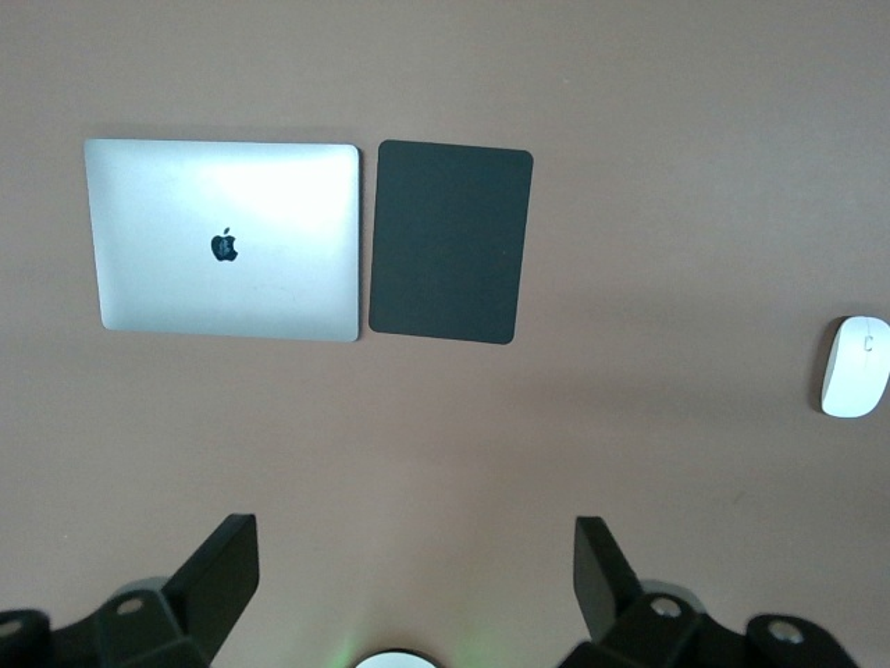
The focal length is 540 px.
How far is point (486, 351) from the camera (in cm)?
60.9
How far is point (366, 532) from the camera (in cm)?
66.4
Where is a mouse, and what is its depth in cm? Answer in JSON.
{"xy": [855, 365], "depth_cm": 56.3}
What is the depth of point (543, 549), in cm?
65.5
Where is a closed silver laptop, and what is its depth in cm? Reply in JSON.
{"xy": [224, 241], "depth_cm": 59.4}
